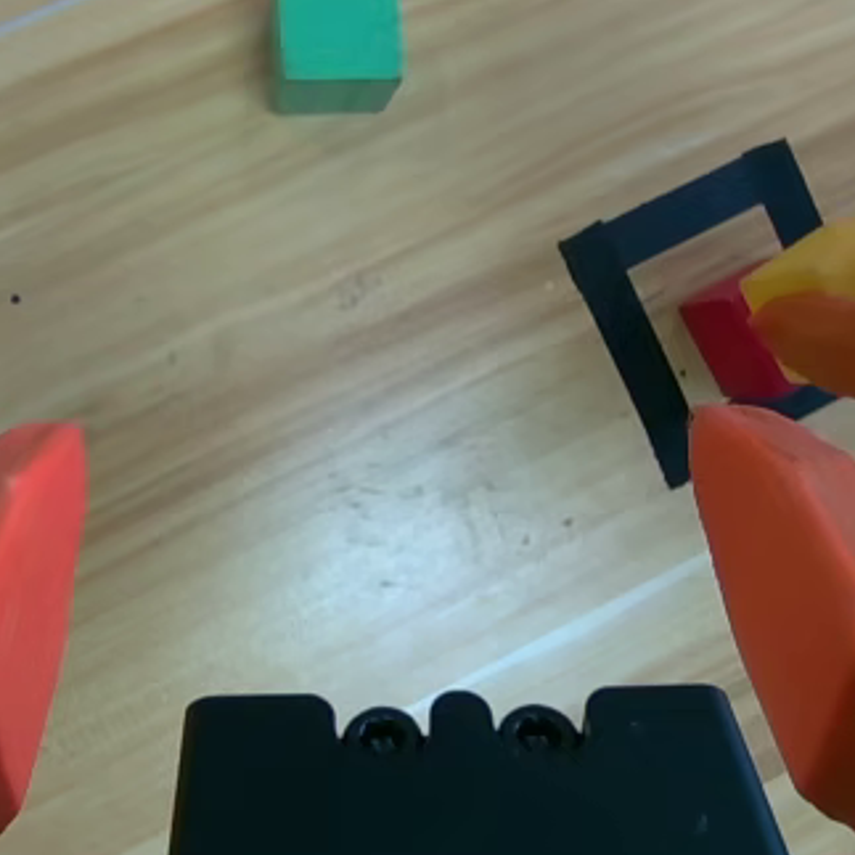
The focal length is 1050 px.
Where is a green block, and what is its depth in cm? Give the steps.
Location: (337, 9)
Edges: (273, 37), (401, 37)
Apparent span = 401 − 273 = 128 px
Real span ≈ 4.2 cm
Depth = focal length × real span / apparent span = 1050 × 4.2 / 128 = 34.5 cm
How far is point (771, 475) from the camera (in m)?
0.12
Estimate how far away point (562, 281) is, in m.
0.39
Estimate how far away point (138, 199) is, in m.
0.37
